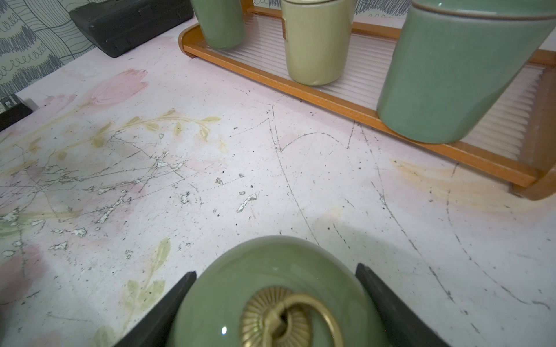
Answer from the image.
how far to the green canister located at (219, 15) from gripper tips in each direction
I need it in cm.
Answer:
Left 8.9cm; up 15.2cm; forward 30.2cm
